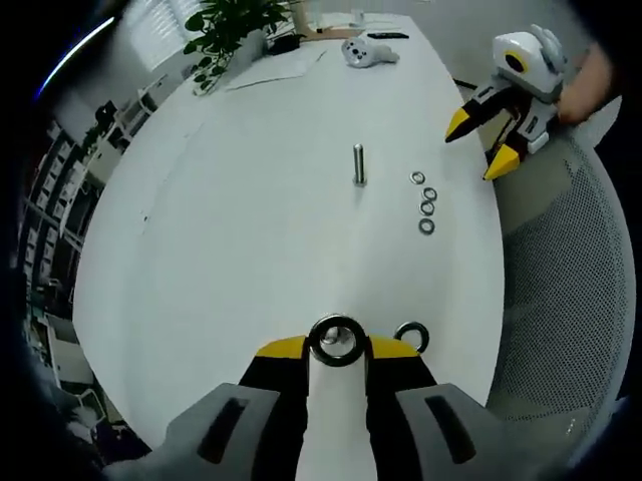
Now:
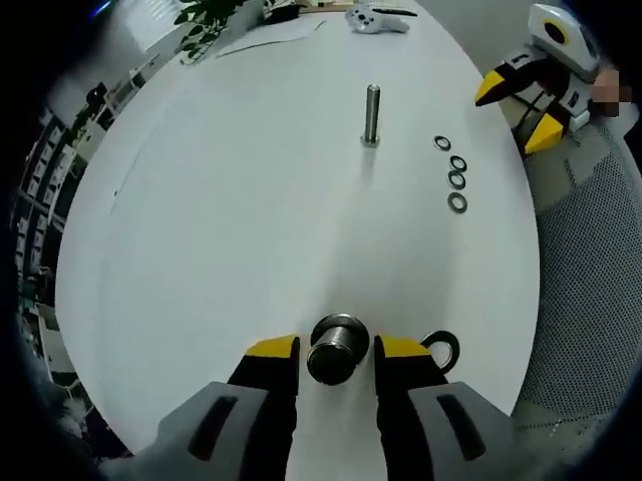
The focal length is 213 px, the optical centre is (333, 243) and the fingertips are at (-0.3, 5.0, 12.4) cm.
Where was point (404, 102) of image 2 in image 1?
[388, 143]
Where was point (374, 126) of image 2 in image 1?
[361, 172]
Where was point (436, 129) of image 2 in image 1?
[413, 166]
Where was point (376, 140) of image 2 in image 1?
[364, 182]
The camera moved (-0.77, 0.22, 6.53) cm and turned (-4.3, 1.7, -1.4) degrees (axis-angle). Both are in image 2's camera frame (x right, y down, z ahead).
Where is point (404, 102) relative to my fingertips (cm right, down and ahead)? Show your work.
In image 1: (388, 143)
Lens distortion: too large to triangulate
Depth: about 19.5 cm
Right of the camera: about 8.2 cm
Down from the camera: about -16.2 cm
From the fingertips = (right, down, depth) - fingertips = (8.2, -16.2, 19.5) - (-0.3, 5.0, 12.4) = (8.5, -21.2, 7.1) cm
Between the fingers? no
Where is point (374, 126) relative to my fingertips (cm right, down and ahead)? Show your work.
In image 1: (361, 172)
Lens distortion: too large to triangulate
Depth: about 15.9 cm
Right of the camera: about 3.5 cm
Down from the camera: about -10.0 cm
From the fingertips = (right, down, depth) - fingertips = (3.5, -10.0, 15.9) - (-0.3, 5.0, 12.4) = (3.8, -15.0, 3.5) cm
Between the fingers? no
